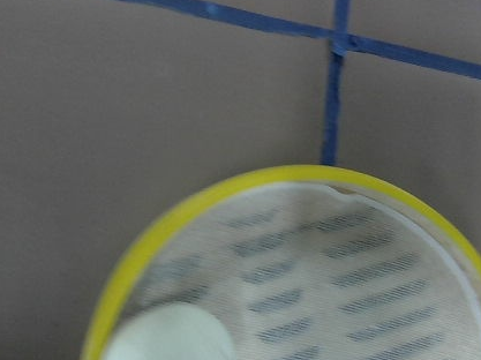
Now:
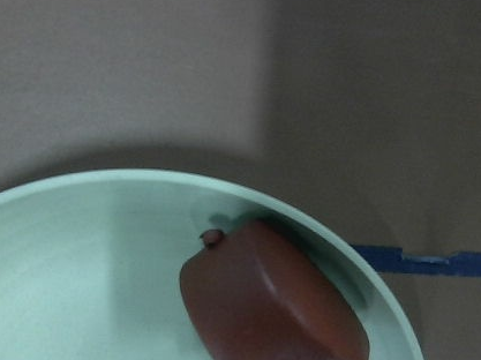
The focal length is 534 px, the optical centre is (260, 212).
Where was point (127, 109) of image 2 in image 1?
out of view
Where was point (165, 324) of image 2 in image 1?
out of view
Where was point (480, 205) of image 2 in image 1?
out of view
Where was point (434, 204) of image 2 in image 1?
out of view
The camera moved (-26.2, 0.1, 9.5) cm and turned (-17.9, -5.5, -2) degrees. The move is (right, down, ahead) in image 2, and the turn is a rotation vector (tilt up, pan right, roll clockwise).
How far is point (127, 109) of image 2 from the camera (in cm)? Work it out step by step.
Same point in image 1: out of view, so can't triangulate
Estimated depth ≈ 17.6 cm
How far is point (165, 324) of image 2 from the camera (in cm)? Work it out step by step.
Same point in image 1: out of view, so can't triangulate
Estimated depth ≈ 19.2 cm
